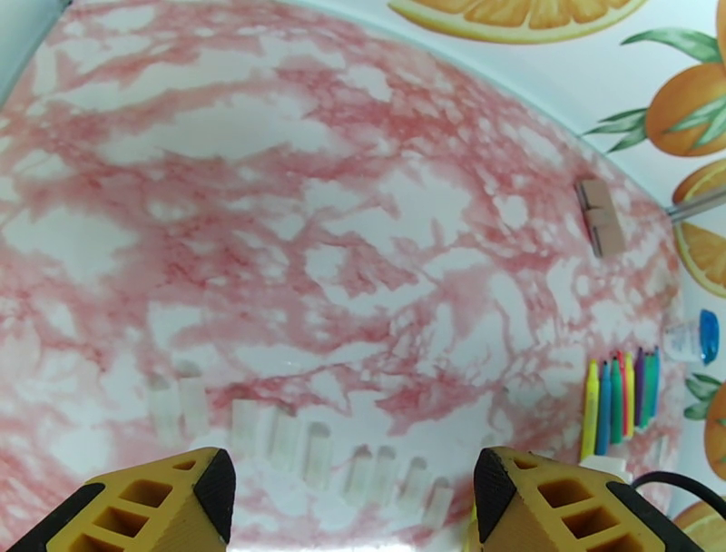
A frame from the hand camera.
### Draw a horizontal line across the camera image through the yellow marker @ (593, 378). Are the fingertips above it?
No.

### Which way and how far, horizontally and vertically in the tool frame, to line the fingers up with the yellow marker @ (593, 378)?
Go 26.8 cm right and 17.9 cm down.

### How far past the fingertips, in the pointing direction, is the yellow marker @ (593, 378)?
I'd say 21.1 cm.

